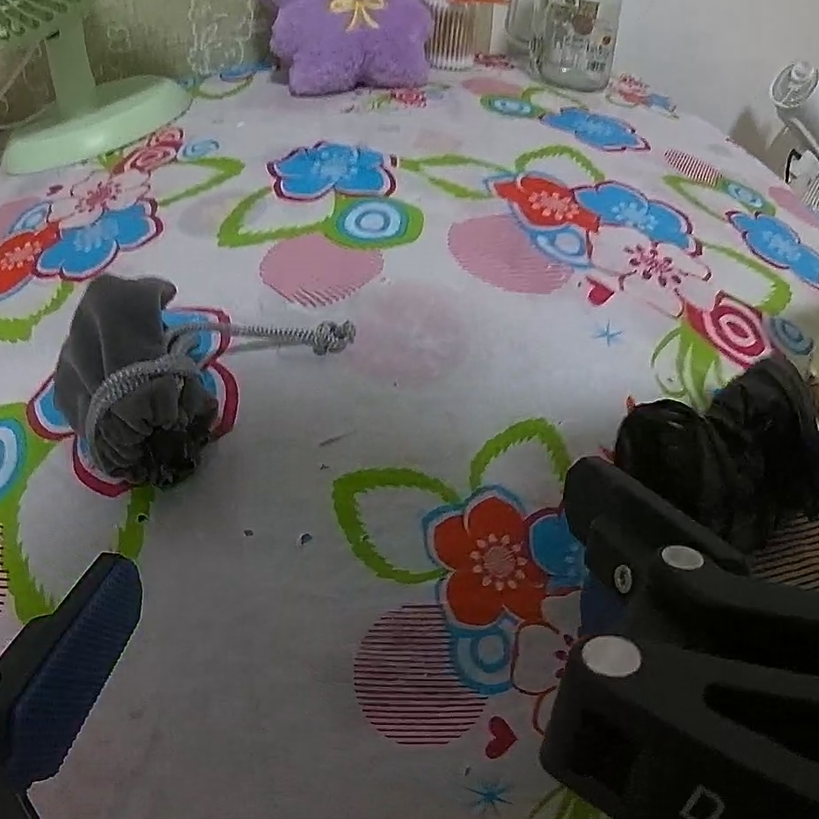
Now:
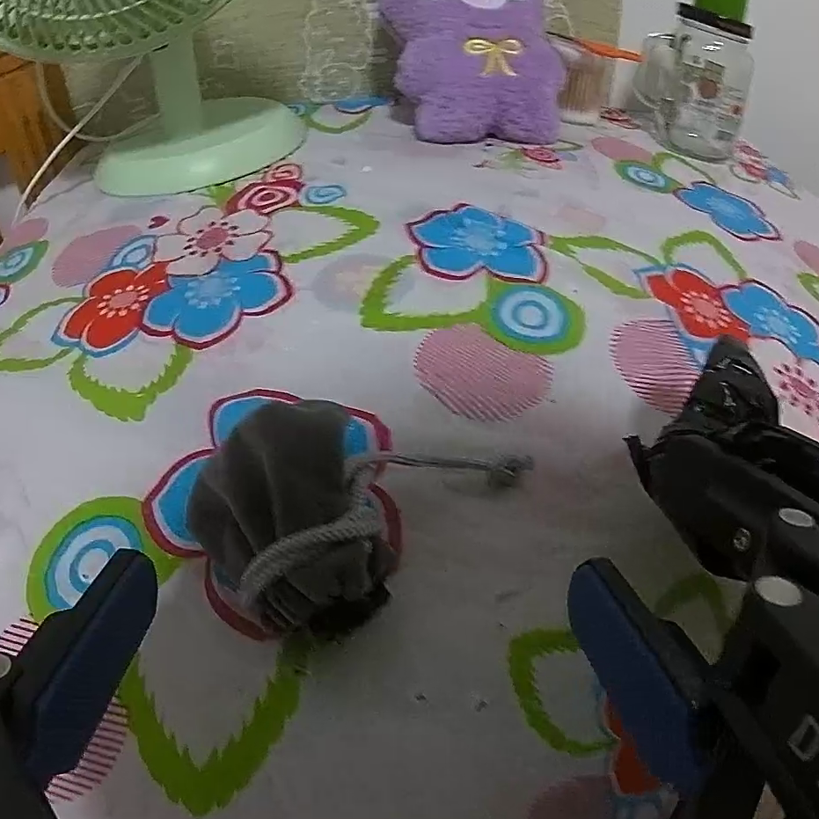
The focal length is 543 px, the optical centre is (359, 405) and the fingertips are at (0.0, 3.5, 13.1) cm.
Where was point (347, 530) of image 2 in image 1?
[159, 366]
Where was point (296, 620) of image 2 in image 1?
[126, 454]
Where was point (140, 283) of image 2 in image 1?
[35, 240]
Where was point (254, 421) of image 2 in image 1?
[91, 294]
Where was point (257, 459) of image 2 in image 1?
[93, 324]
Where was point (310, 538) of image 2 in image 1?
[127, 373]
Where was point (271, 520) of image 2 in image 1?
[102, 369]
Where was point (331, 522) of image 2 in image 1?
[146, 361]
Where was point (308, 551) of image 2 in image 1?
[126, 383]
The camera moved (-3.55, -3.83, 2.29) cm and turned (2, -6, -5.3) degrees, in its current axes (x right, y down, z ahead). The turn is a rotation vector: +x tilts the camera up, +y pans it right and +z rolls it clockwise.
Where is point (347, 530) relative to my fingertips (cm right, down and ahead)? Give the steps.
Match in image 1: (159, 366)
Lens distortion: small
Without the rotation = (159, 366) rotated by (-2, 6, 5.3) degrees = (225, 371)
Disparity in y = 371 − 530 = -159 px
Pixels from centre = 371 − 405 = -34 px
Depth = (focal length × move down − pixels from centre × move ahead) ÷ disparity = (543 × (-3.83) − (-34) × 2.29) ÷ (-159) = (-2079.69 − (-77.86)) ÷ (-159) = -2001.83 ÷ (-159) = 12.6 cm
Right of the camera = (x − centre x) × depth ÷ focal length = (347 − 359) × 12.6 ÷ 543 = -0.3 cm
Down from the camera = (y − centre y) × depth ÷ focal length = (530 − 405) × 12.6 ÷ 543 = 2.9 cm
Offset = (right, down, depth) − fingertips = (-0.3, 2.9, 12.6) − (0.0, 3.5, 13.1) = (-0.3, -0.6, -0.5) cm
If I closed now, would that point be between the fingertips? yes
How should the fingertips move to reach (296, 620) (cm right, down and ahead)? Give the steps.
Match in image 1: (126, 454)
Lens distortion: large, but it mostly cancels out here
Without the rotation = (126, 454) rotated by (-2, 6, 5.3) degrees = (186, 452)
Disparity in y = 452 − 620 = -168 px
Pixels from centre = 452 − 405 = 47 px
Depth = (focal length × move down − pixels from centre × move ahead) ÷ disparity = (543 × (-3.83) − 47 × 2.29) ÷ (-168) = (-2079.69 − 107.63) ÷ (-168) = -2187.32 ÷ (-168) = 13.0 cm
Right of the camera ≈ -1.6 cm
Down from the camera ≈ 5.5 cm
Offset = (right, down, depth) − fingertips = (-1.6, 5.5, 13.0) − (0.0, 3.5, 13.1) = (-1.6, 2.0, -0.1) cm
If I closed now, would that point be between the fingertips? no
